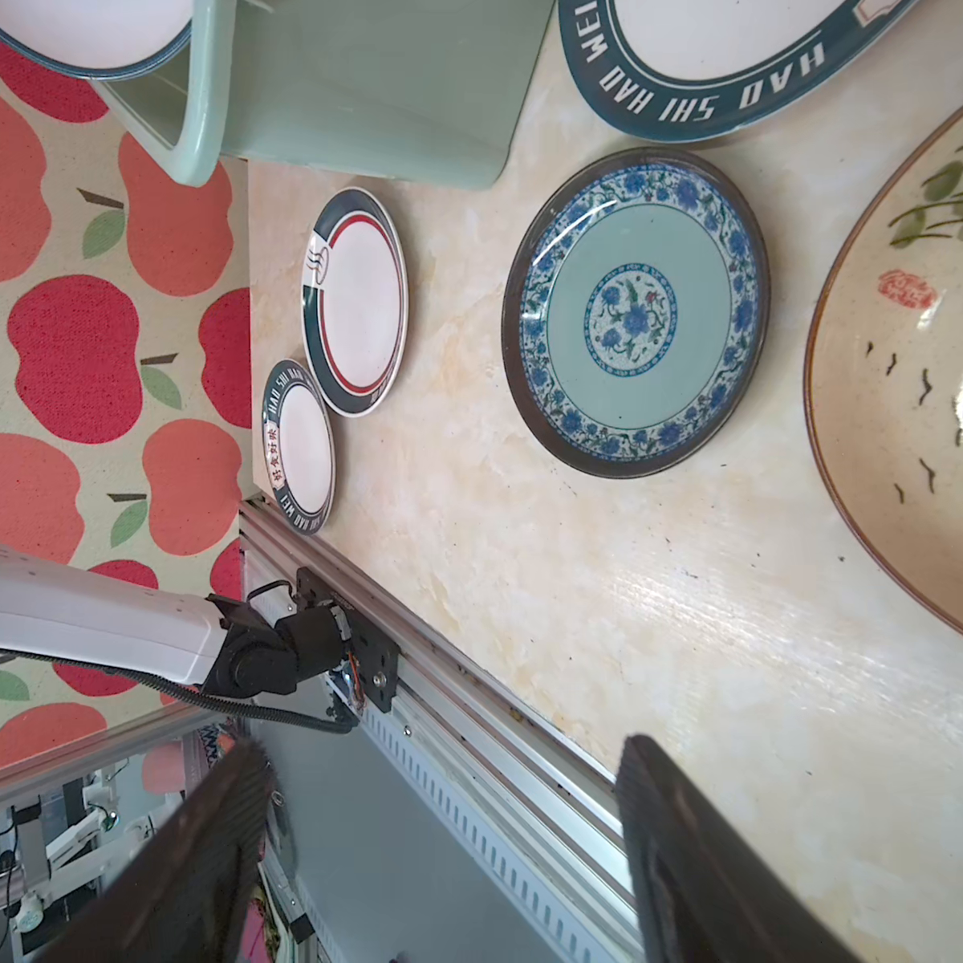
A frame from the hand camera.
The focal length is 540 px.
the lettered plate at (353, 262) side relative to gripper (left/right) = left
the mint-green plastic bin at (385, 88) from gripper fingertips (millimeters) = 278
Wrist camera up/down from the tool axis toward the lettered plate at (353, 262) = up
the lettered plate at (353, 262) forward offset from the fingertips along the tool axis (millimeters) = 443
